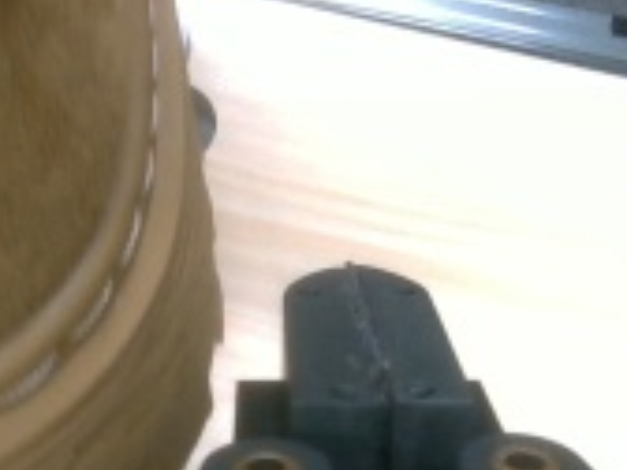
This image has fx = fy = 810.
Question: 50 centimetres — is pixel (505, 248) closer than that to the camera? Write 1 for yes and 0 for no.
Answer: 1

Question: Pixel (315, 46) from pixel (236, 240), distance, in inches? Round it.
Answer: About 4 inches

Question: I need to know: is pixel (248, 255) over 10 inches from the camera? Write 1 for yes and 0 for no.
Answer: 1

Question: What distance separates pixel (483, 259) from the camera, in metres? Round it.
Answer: About 0.35 metres

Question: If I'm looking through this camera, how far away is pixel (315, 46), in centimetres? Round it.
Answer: About 39 centimetres

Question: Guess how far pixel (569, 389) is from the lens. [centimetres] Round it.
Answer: About 33 centimetres

